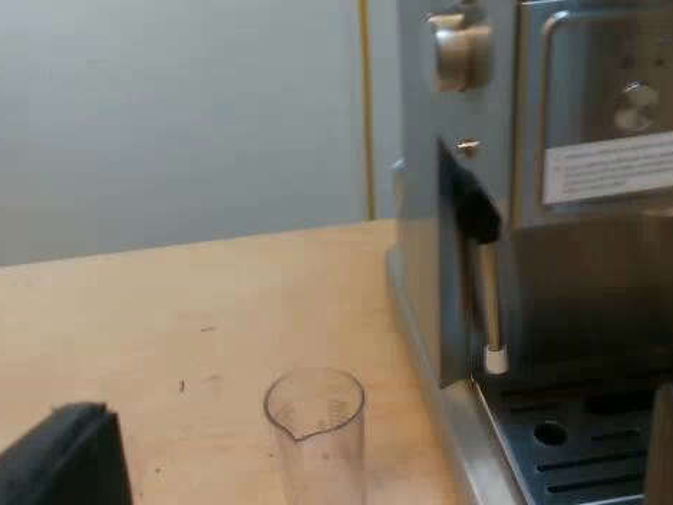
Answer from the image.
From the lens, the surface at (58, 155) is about 1.24 metres away.
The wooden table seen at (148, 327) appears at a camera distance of 0.70 metres.
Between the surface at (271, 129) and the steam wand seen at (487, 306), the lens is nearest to the steam wand seen at (487, 306).
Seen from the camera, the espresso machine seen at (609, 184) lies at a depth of 0.35 metres.
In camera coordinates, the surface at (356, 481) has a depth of 0.44 metres.
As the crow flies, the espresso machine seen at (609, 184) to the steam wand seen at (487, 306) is 0.15 metres.
